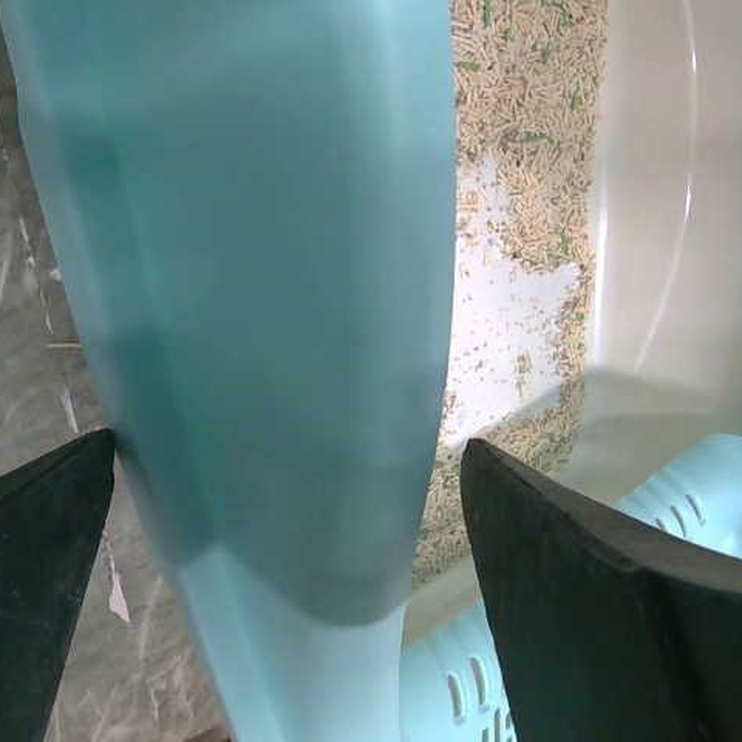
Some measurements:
Prompt: Quick one: is the scoop leftward of the tool tip?
Response: no

Prompt: What is the projected distance from the fingertips to the scoop along the approach direction (cm)?
Response: 7.1

